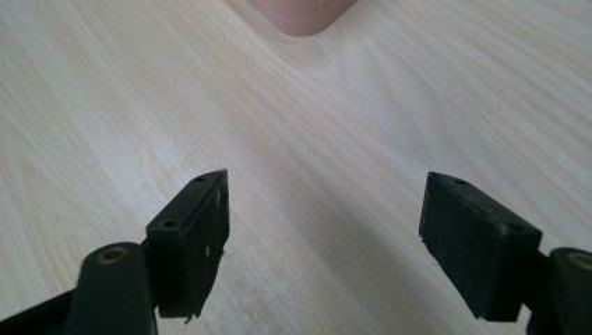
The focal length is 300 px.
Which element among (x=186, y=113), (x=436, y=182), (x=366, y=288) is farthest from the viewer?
(x=186, y=113)

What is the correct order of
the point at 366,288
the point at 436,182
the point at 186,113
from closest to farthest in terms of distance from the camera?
1. the point at 436,182
2. the point at 366,288
3. the point at 186,113

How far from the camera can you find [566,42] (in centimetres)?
15.0

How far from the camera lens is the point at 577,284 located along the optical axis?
0.055m

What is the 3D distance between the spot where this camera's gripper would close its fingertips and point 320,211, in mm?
40

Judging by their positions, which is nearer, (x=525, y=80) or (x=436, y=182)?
(x=436, y=182)

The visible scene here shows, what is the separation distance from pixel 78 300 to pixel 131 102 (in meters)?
0.149

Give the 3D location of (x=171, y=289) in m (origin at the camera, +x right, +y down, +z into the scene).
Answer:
(-0.028, 0.027, 0.068)

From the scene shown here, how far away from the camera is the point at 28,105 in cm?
18.3

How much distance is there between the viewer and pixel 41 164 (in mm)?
175

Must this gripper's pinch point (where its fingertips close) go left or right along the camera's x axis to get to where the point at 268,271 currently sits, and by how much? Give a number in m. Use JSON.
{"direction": "left", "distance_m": 0.022}

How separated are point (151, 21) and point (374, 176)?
0.161m

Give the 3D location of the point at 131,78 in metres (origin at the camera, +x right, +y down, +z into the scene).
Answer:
(-0.096, -0.052, 0.178)

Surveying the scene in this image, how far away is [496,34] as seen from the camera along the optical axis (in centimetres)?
15.5

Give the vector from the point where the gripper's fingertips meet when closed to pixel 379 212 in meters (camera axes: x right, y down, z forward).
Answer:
(0.031, 0.015, 0.033)

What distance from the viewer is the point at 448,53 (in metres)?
0.156

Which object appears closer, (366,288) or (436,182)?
(436,182)

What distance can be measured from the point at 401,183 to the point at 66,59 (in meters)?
0.211

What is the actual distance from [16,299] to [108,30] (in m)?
0.161

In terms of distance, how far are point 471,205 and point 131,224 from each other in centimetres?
15.8

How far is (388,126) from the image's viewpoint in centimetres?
15.3

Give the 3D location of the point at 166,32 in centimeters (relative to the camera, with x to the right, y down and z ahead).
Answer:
(-7.7, -8.1, 18.1)

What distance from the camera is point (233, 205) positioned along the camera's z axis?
156 mm

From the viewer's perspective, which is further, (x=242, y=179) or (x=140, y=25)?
(x=140, y=25)

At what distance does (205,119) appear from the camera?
0.548 feet

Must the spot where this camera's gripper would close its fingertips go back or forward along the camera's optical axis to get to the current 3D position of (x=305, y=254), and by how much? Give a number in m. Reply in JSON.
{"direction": "forward", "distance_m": 0.034}

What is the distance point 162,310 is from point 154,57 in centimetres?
15.6
